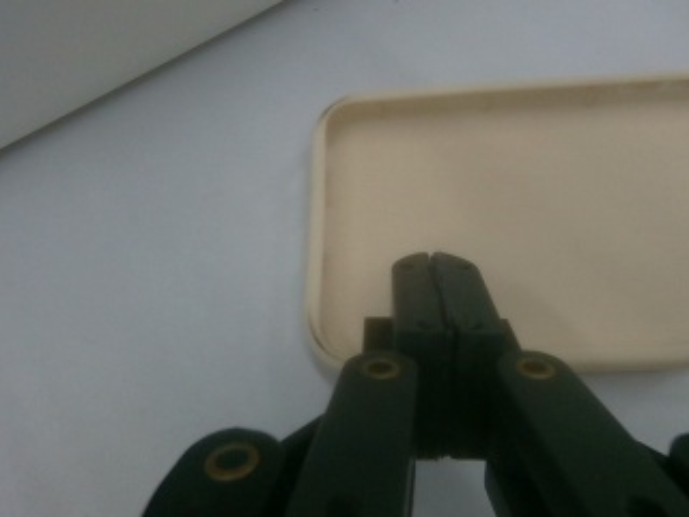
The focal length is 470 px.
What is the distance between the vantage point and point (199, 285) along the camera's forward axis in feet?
0.44

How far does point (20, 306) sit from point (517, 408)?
13.8 cm

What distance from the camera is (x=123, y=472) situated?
11.8cm

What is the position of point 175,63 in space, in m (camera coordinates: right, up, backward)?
(-0.057, 0.067, -0.165)

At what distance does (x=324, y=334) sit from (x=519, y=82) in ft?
0.31

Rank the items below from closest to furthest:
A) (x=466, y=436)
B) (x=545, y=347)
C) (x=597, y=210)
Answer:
1. (x=466, y=436)
2. (x=545, y=347)
3. (x=597, y=210)

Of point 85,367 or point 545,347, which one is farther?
point 85,367

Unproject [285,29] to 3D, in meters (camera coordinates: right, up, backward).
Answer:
(-0.020, 0.080, -0.165)

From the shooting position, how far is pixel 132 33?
143 millimetres

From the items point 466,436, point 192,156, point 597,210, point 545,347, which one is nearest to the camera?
point 466,436

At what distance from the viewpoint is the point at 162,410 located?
4.82 inches

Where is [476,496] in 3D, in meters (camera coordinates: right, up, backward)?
(0.029, -0.051, -0.098)

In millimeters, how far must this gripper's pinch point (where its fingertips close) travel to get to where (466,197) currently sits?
35

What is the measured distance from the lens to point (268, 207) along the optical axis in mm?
139

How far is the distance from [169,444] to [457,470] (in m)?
0.07

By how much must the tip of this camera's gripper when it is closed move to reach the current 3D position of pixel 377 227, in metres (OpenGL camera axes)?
(-0.009, 0.015, -0.020)

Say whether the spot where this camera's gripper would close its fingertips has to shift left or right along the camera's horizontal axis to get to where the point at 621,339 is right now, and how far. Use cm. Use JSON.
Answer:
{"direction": "right", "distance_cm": 5.0}

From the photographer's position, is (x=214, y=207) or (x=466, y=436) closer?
(x=466, y=436)

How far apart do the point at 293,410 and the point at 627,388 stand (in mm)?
81

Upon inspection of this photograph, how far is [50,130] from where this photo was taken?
0.529ft

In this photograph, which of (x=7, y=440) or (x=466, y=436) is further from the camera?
(x=7, y=440)

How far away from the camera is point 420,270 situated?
9.4 centimetres

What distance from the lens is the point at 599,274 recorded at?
11.7cm

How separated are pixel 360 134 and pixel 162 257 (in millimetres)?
68

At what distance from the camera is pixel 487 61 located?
148mm

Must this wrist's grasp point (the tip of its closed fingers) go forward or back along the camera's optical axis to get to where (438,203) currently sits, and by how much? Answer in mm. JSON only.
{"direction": "forward", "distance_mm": 20}

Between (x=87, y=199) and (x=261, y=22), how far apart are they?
0.08 m
